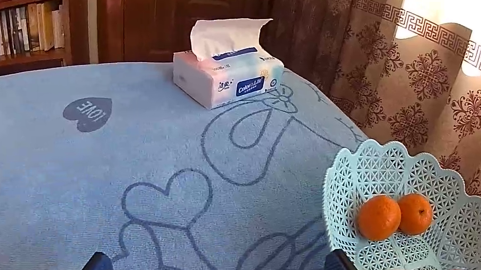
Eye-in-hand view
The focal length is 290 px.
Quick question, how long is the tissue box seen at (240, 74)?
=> 151 mm
